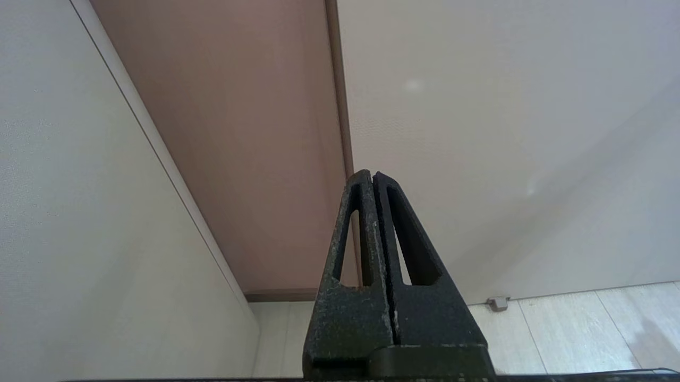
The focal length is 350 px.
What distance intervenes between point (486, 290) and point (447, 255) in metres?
0.174

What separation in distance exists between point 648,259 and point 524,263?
10.63 inches

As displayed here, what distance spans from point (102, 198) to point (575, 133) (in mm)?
654

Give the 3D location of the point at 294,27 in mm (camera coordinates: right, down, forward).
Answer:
(-65, -236, 480)

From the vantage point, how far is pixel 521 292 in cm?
80.7

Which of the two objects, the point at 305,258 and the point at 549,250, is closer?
the point at 549,250

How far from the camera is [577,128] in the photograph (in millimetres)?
515

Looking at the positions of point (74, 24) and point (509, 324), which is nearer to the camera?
point (74, 24)

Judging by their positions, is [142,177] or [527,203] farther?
[527,203]

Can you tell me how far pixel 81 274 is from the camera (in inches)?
14.08

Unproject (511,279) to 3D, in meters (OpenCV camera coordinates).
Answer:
(0.385, 0.191, 0.774)

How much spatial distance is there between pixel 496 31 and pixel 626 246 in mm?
581

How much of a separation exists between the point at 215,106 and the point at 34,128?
0.904 feet

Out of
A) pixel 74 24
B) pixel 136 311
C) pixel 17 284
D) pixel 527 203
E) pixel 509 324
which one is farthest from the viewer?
pixel 509 324

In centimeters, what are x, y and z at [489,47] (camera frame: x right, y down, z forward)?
(18.8, -18.8, 43.4)

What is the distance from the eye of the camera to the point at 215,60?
0.516 m

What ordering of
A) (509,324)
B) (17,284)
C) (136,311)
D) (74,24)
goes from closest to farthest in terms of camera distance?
(17,284) → (74,24) → (136,311) → (509,324)

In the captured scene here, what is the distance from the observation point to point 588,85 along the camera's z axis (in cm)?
46.9

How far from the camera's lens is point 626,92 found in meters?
0.478

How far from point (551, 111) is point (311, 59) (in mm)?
357

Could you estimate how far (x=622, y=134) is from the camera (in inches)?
20.62

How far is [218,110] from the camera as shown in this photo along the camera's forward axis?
0.572 m

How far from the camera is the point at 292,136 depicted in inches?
23.59
